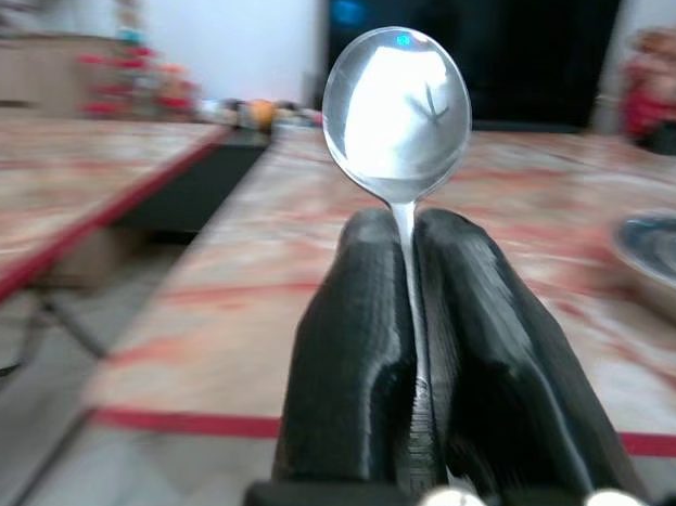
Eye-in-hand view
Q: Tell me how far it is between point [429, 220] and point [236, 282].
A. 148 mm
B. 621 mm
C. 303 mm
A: C. 303 mm
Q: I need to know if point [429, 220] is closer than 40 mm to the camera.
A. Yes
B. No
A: B. No
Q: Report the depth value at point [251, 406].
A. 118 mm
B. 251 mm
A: B. 251 mm
